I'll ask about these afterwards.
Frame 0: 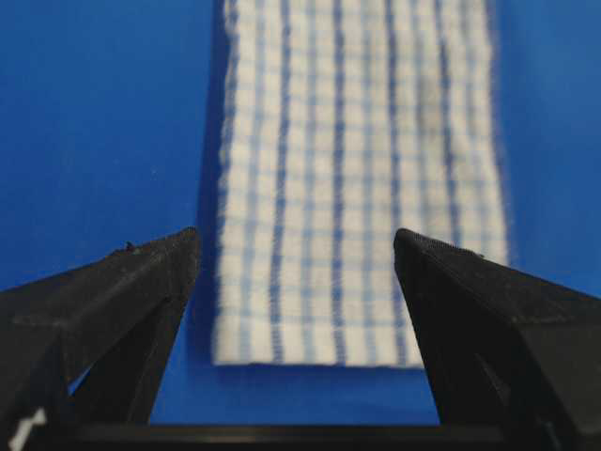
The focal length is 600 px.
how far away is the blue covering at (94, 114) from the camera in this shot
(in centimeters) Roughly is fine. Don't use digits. Twenty-eight centimetres
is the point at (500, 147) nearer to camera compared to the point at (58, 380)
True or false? False
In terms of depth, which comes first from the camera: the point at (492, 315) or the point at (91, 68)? The point at (492, 315)
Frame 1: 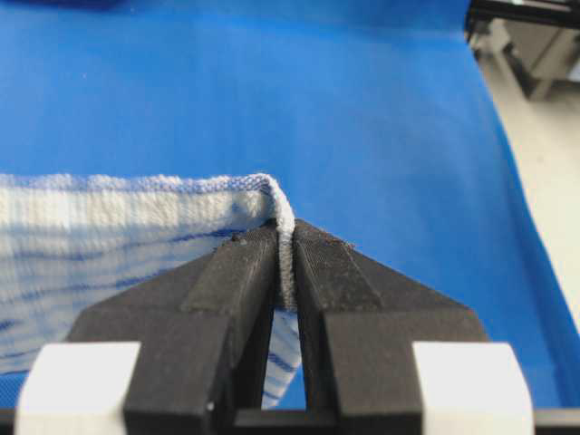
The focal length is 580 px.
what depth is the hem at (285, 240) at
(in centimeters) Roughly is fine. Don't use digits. Fifteen centimetres
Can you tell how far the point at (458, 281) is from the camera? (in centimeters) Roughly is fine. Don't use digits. Thirty-six centimetres
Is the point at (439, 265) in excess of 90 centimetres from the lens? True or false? False
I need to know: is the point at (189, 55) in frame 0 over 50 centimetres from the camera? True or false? False
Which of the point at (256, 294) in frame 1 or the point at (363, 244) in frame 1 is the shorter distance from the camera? The point at (256, 294) in frame 1
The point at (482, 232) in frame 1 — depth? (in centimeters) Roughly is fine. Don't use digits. Thirty-nine centimetres
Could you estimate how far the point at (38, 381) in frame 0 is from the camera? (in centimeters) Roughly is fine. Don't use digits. Nine centimetres
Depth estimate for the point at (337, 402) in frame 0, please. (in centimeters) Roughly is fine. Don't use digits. Twenty-six centimetres
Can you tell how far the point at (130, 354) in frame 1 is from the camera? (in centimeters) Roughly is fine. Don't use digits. Eight centimetres
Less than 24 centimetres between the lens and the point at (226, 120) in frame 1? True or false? False
